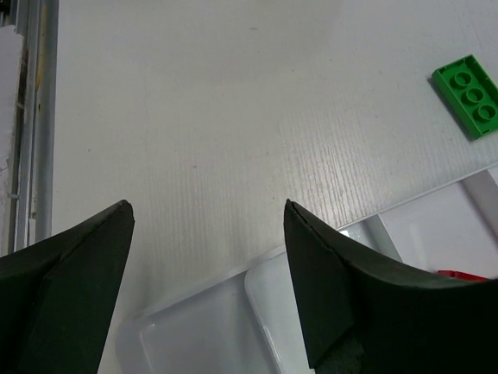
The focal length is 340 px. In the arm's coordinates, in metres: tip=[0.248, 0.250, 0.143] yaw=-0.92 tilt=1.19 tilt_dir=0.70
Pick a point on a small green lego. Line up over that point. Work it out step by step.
Small green lego: pixel (469, 92)
Spot straight below the gripper: (234, 239)
Offset right in the picture: about 0.193 m
Offset up in the picture: about 0.113 m
Picture right, in the arm's axes = (cos(yaw), sin(yaw)) = (cos(-0.92), sin(-0.92)) = (0.606, -0.796)
Picture up, in the arm's axes = (-sin(yaw), cos(yaw)) = (0.796, 0.606)
Move = offset right * picture right + offset up * picture up = 0.193 * (0.606, -0.796) + 0.113 * (0.796, 0.606) = (0.207, -0.085) m
New position = tip + move = (0.248, 0.250) + (0.207, -0.085) = (0.455, 0.165) m
Distance to move = sqrt(0.207^2 + (-0.085)^2) = 0.224 m
Lined up to begin with (within 0.02 m)? 0.224 >= 0.02, so no
